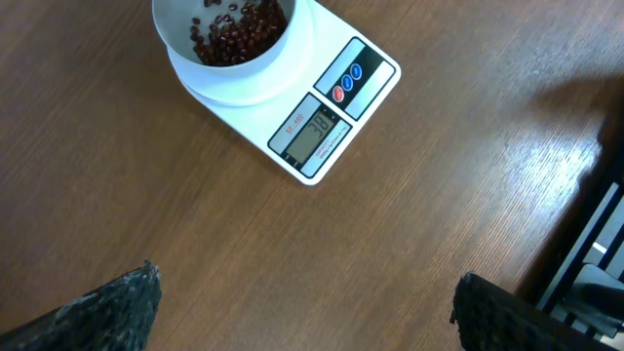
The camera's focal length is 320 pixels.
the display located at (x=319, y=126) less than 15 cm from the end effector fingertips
No.
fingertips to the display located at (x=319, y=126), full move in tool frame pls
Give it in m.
Right by 0.007 m, down by 0.021 m, forward by 0.231 m.
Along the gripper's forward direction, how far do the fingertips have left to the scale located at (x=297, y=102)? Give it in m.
0.240 m.
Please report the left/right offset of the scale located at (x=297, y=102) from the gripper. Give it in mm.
Left by 14 mm.
